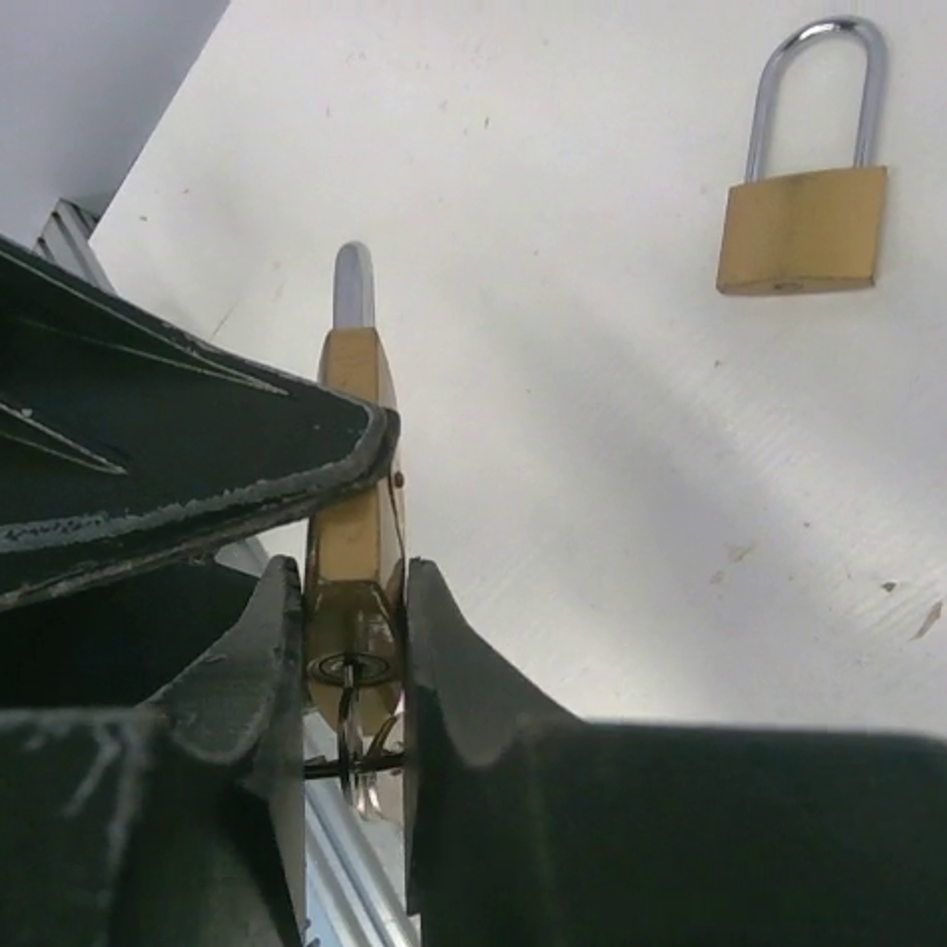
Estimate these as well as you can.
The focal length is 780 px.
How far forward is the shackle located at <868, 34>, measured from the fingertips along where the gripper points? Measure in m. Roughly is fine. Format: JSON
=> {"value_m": 0.26}
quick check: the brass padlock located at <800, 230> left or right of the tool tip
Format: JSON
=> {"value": "right"}
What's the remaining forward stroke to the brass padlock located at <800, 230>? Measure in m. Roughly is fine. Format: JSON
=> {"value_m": 0.19}
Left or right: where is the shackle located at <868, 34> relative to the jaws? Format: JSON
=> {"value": "right"}
